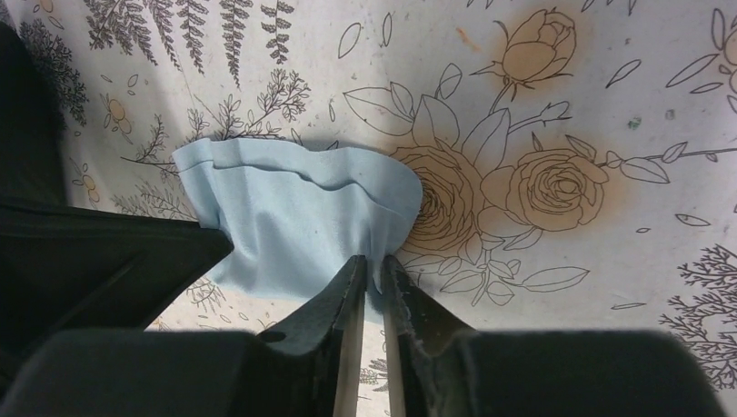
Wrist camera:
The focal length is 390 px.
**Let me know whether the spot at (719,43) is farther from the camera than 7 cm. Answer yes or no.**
yes

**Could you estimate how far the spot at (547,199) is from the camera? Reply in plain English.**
Roughly 11.6 cm.

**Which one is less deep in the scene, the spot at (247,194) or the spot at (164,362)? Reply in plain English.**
Pretty sure it's the spot at (164,362).

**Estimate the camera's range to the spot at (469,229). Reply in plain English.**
13.1 cm or so.

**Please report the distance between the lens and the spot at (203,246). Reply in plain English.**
About 17.1 cm from the camera.

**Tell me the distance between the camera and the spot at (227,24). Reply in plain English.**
I'd estimate 14.1 cm.

